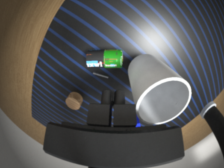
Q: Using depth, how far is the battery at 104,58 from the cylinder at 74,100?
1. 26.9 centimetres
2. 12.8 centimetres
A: 2.
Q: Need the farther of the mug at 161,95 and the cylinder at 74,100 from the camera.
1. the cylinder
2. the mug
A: 1.
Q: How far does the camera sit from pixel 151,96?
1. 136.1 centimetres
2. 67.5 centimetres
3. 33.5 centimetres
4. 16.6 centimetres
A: 4.
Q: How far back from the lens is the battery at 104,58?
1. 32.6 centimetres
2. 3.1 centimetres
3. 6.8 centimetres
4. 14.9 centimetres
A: 4.
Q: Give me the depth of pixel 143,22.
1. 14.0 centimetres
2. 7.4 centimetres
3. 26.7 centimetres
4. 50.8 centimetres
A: 1.
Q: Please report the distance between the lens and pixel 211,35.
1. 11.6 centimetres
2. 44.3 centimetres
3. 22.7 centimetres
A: 1.
